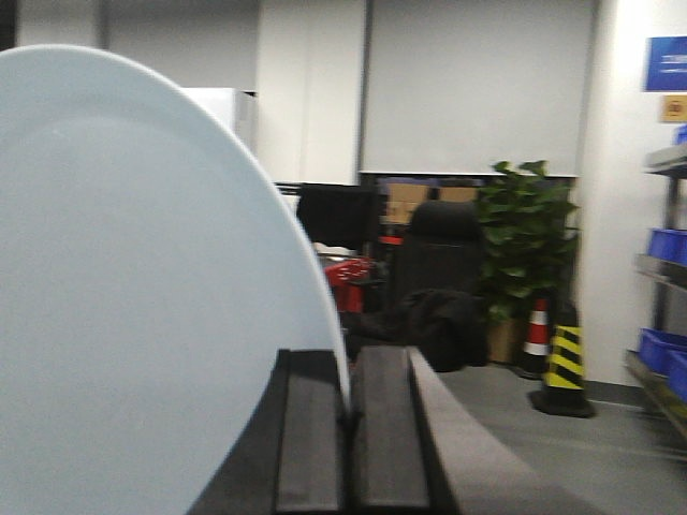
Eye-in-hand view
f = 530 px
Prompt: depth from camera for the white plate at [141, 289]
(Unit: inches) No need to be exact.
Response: 6 in.

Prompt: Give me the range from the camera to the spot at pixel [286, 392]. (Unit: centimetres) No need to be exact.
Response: 10 cm.

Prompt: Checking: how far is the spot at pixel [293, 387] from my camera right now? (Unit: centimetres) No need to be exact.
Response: 10 cm.

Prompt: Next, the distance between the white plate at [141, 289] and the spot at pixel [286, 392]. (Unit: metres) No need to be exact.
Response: 0.07 m.

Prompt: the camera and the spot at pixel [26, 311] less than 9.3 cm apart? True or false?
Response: False.

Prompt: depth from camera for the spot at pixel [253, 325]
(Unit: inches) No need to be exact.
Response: 5 in.

